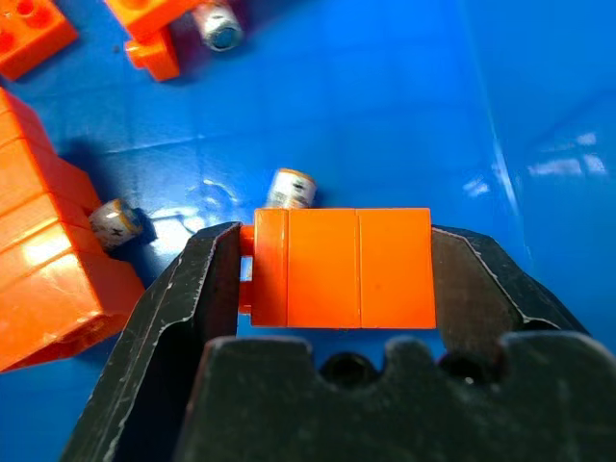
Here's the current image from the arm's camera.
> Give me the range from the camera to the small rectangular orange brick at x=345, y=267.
~96 millimetres
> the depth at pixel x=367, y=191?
~125 millimetres
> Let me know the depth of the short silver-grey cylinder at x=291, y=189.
~113 millimetres
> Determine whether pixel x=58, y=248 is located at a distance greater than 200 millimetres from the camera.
no
